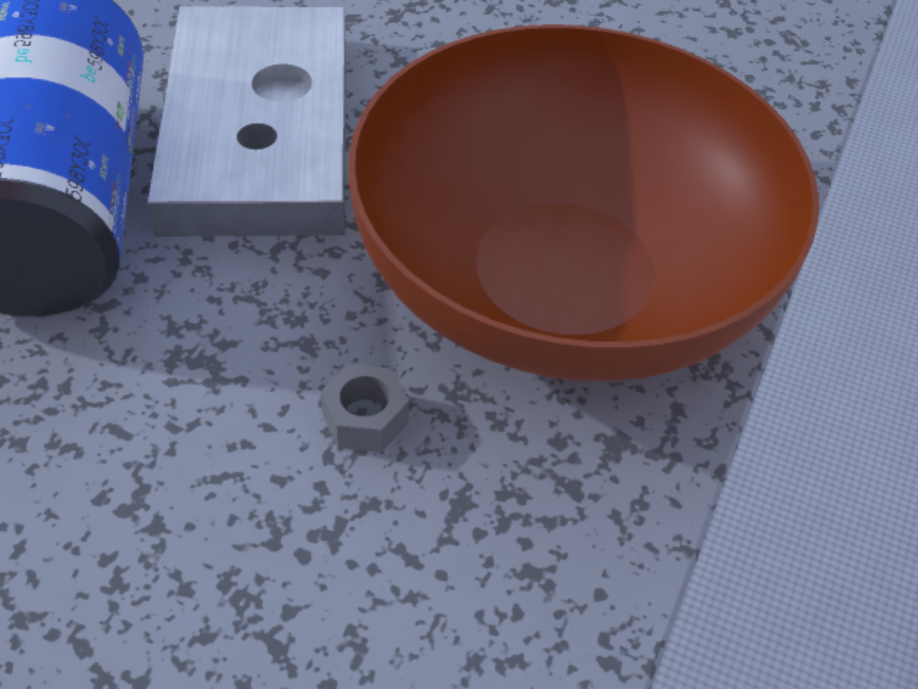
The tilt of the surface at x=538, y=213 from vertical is 90°.
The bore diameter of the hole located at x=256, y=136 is 0.6 in.
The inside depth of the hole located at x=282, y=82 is 0.3 in.
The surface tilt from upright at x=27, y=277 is 0°.
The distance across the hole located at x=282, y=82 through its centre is 1.0 in.
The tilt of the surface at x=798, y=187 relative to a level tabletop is 84°.
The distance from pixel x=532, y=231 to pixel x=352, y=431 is 4.8 in.
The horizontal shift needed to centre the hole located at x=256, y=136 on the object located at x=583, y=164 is 5.2 in.
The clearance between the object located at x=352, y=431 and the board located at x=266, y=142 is 2.9 in.
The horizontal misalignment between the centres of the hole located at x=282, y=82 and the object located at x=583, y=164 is 5.6 in.
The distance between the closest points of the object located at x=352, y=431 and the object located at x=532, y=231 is 0.8 in.
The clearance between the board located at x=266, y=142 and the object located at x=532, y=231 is 0.6 in.
